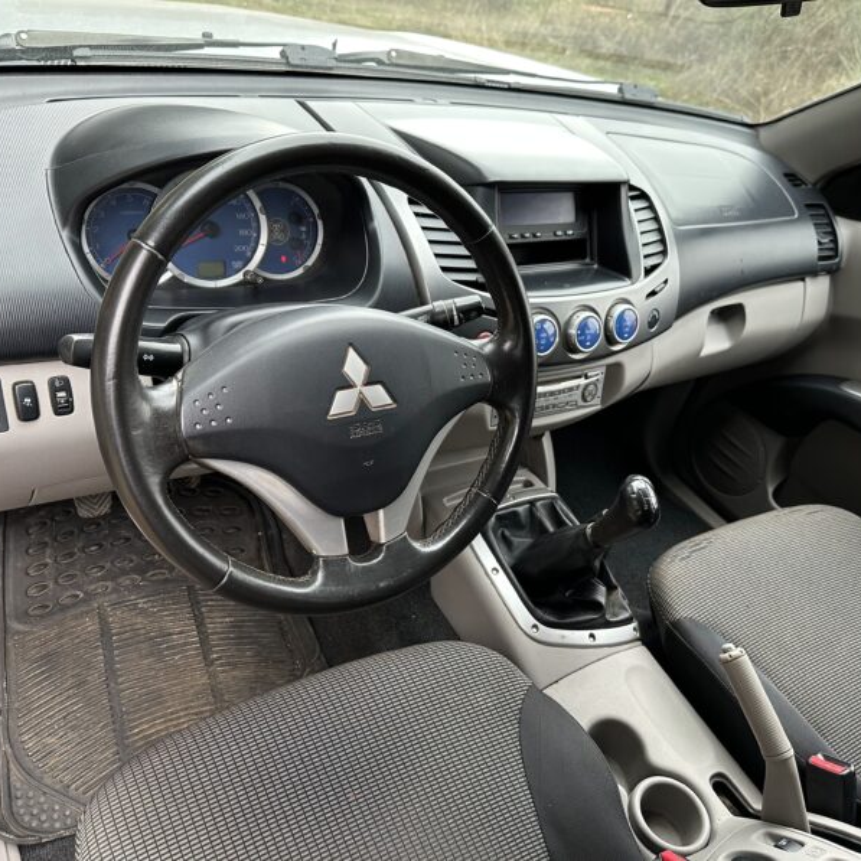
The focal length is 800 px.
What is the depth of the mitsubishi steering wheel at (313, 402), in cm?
68.3
